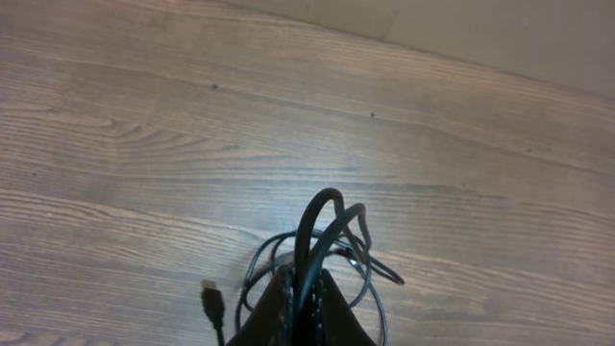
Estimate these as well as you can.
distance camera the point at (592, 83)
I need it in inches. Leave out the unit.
23.8
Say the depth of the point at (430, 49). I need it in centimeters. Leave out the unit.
58.0
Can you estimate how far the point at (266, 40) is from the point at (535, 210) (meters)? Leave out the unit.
0.545
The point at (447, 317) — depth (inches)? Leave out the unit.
17.9
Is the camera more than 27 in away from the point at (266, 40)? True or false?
false
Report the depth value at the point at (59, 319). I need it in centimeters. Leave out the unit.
37.5
